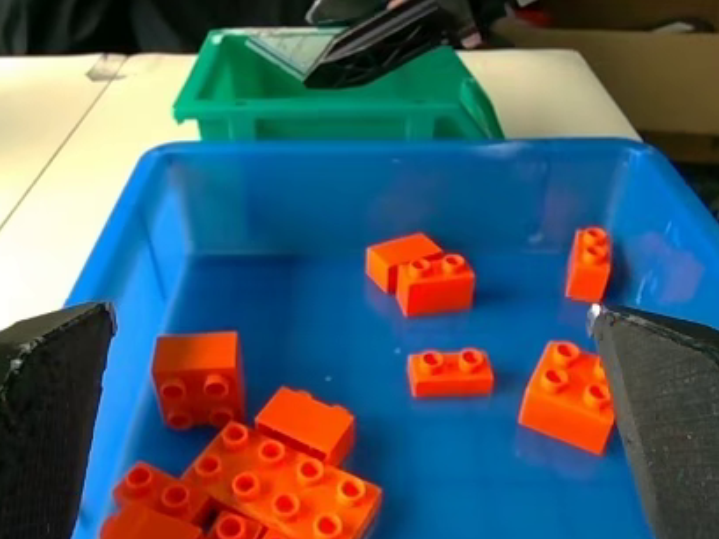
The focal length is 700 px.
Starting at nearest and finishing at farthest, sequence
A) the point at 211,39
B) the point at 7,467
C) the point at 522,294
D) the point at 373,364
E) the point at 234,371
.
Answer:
the point at 7,467 → the point at 234,371 → the point at 373,364 → the point at 522,294 → the point at 211,39

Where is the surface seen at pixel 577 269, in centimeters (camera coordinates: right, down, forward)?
(9.5, 0.0, 31.4)

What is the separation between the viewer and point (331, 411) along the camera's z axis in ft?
0.785

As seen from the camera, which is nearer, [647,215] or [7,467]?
[7,467]

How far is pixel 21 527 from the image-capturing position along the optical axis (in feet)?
0.214

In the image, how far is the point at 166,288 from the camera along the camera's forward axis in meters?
0.303

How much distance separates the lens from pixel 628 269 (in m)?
0.320

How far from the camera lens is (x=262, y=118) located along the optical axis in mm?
322

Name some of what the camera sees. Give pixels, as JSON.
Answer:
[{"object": "green bin", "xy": [334, 114]}]

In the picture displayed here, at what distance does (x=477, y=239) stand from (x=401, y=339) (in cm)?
7.8

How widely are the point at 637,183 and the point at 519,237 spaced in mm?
57

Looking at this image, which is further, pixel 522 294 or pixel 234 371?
pixel 522 294

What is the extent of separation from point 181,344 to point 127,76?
1.351ft

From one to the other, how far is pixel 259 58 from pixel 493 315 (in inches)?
8.78

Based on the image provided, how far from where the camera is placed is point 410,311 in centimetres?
30.4

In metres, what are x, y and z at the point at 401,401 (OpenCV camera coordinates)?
(0.015, 0.050, 0.266)

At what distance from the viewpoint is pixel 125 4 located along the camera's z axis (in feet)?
2.548

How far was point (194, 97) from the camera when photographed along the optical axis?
332mm
